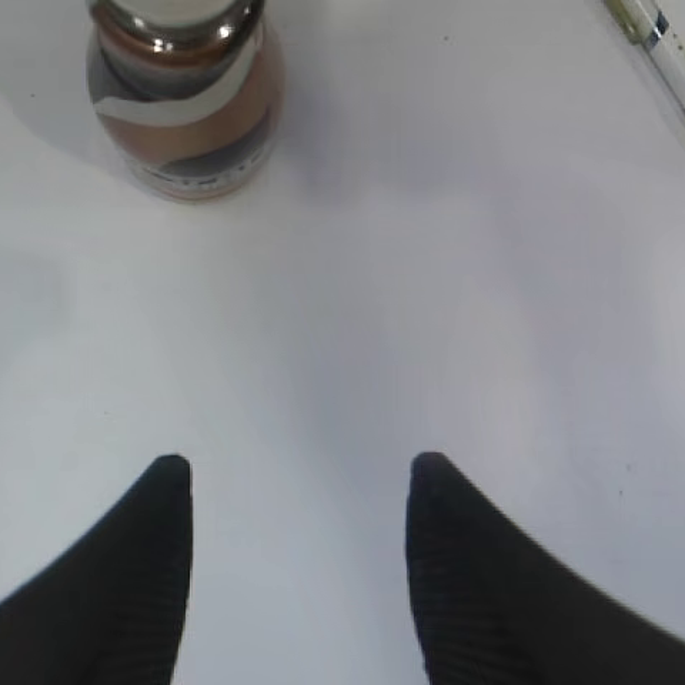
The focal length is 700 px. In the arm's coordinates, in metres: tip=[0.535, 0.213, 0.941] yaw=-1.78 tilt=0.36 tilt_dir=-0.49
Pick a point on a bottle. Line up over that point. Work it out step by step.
Bottle: at (183, 72)
Spot straight below the gripper: (252, 389)
Gap right in the image ≈ -0.021 m
Gap up in the image ≈ 0.085 m
Image right, in the arm's axes = (cos(yaw), sin(yaw)) = (cos(-1.78), sin(-1.78)) = (-0.208, -0.978)
Image up, in the arm's axes = (-sin(yaw), cos(yaw)) = (0.978, -0.208)
Move = gap right × image right + gap up × image up = -0.021 × (-0.208, -0.978) + 0.085 × (0.978, -0.208) = (0.087, 0.003) m
Goal = tip + move = (0.535, 0.213) + (0.087, 0.003) = (0.622, 0.216) m
Distance to move = √(0.087² + 0.003²) = 0.087 m
Already lined up (within 0.02 m)? 0.087 ≥ 0.02, so no
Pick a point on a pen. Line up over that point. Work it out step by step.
Pen: at (644, 22)
Spot straight below the gripper: (252, 389)
Gap right in the image ≈ 0.164 m
Gap up in the image ≈ 0.153 m
Image right, in the arm's axes = (cos(yaw), sin(yaw)) = (cos(-1.78), sin(-1.78)) = (-0.208, -0.978)
Image up, in the arm's axes = (-sin(yaw), cos(yaw)) = (0.978, -0.208)
Move = gap right × image right + gap up × image up = 0.164 × (-0.208, -0.978) + 0.153 × (0.978, -0.208) = (0.116, -0.192) m
Goal = tip + move = (0.535, 0.213) + (0.116, -0.192) = (0.651, 0.021) m
Distance to move = √(0.116² + (-0.192)²) = 0.224 m
Already lined up (within 0.02 m)? 0.224 ≥ 0.02, so no
